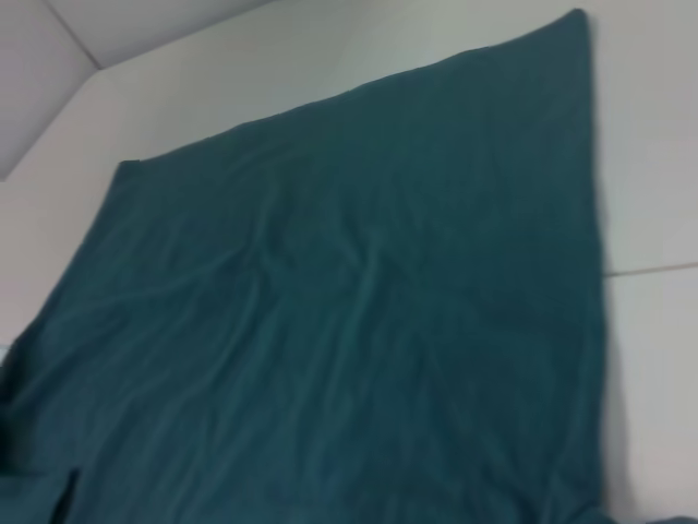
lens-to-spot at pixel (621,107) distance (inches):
18.3
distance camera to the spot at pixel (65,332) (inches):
23.2
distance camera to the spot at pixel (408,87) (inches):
24.3
